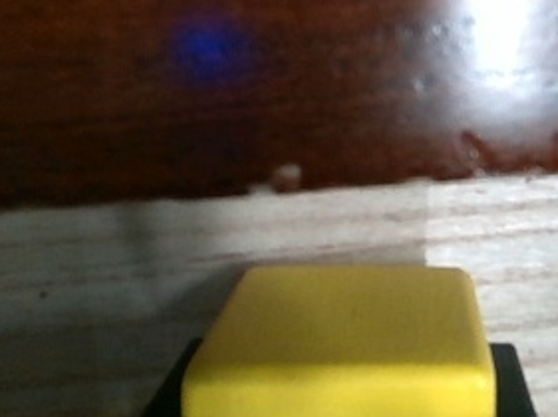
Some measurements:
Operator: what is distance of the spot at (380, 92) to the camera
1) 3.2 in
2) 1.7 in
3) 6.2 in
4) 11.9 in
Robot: 1)
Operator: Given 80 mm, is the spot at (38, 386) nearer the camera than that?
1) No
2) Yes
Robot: 1)
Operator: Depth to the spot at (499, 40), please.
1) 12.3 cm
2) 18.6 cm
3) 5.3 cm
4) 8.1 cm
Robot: 4)
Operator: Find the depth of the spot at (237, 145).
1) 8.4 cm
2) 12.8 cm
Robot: 1)
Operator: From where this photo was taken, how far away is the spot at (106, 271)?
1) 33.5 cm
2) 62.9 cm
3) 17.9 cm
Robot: 3)
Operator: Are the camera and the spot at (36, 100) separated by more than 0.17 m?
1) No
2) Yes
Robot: 1)
